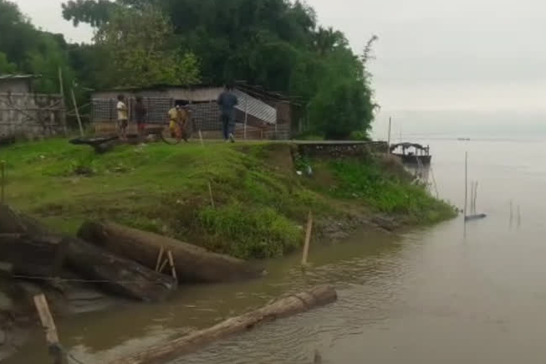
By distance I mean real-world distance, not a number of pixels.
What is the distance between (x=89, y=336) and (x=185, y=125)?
1155 cm

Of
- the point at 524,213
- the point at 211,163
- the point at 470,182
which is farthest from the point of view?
the point at 470,182

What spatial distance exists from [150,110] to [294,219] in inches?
431

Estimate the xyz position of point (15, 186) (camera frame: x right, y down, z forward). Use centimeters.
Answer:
(-618, 10, 1446)

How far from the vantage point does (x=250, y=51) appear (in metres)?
31.8

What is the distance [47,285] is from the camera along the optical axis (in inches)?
361

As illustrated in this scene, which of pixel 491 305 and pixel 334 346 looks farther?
pixel 491 305

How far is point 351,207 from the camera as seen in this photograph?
1699 centimetres

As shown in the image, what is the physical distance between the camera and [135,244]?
1059 centimetres

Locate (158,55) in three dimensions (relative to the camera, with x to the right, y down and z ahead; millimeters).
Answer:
(-5690, -6272, 29942)

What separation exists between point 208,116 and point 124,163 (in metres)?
7.66

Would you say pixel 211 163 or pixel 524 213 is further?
pixel 524 213

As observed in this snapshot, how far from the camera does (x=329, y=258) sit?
13582mm

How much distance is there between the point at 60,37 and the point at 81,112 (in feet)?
40.4

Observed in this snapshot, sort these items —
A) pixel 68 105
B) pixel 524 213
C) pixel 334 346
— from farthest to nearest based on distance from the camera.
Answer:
pixel 68 105 → pixel 524 213 → pixel 334 346

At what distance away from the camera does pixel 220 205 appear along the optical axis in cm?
1339

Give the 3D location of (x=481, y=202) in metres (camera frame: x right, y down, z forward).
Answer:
(8.57, 0.86, 24.93)

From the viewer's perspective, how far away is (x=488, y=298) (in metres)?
11.4

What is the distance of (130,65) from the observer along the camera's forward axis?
29.5m

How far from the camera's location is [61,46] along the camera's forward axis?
36.6 meters

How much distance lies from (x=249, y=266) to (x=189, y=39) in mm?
22837

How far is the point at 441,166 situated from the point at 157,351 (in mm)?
44552

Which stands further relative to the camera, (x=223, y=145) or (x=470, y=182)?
(x=470, y=182)
